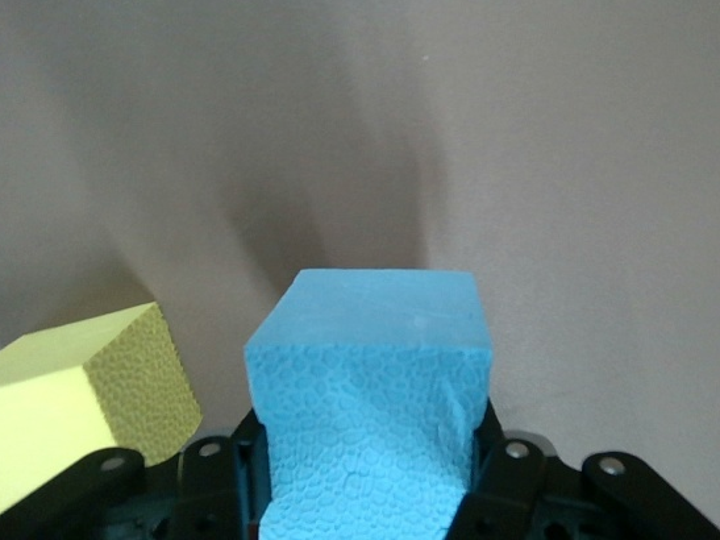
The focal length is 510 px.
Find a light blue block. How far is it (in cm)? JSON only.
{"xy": [369, 361], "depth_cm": 11.8}
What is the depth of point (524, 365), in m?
0.24
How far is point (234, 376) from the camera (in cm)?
23.2
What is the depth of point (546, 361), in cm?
23.9
